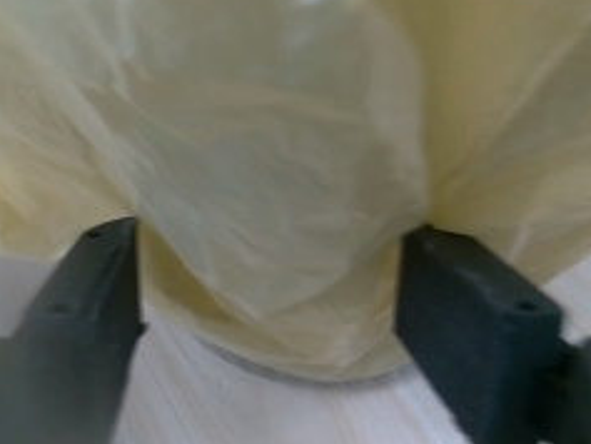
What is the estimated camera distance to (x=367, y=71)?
6.6 cm

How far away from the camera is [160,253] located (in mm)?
117

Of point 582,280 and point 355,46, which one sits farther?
point 582,280

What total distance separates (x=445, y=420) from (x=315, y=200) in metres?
0.166

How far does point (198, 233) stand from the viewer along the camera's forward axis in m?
0.093

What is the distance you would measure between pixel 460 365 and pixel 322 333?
6.4 centimetres

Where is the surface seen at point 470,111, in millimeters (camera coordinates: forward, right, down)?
(76, 23, -15)

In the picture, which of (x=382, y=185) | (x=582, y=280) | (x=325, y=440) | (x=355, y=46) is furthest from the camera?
(x=582, y=280)

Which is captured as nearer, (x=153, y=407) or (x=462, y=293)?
(x=462, y=293)

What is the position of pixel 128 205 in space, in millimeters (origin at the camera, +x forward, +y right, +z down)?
(100, -32, -3)

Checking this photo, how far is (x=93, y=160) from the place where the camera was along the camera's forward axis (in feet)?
0.300

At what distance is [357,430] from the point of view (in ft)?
0.719

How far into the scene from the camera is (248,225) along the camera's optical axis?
90mm

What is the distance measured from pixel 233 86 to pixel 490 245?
0.185ft

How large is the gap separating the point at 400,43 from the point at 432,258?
0.038 metres

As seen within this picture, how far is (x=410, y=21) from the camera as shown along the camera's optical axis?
64mm

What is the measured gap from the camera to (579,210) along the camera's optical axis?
9.8cm

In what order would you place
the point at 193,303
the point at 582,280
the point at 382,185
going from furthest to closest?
1. the point at 582,280
2. the point at 193,303
3. the point at 382,185

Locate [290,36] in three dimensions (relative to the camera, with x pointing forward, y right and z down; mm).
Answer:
(62, -1, -21)

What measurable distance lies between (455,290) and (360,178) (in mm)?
22

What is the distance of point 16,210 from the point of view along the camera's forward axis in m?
0.116

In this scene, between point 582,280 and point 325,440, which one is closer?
point 325,440

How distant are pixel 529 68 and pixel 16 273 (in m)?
0.273
